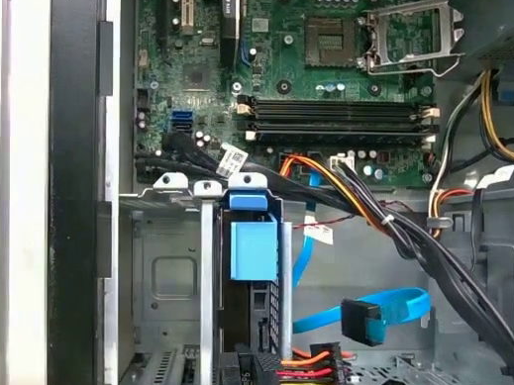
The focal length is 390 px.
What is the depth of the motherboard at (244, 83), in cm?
31.9
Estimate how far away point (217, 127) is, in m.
0.316
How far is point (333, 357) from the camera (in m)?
0.178
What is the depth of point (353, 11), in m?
0.321
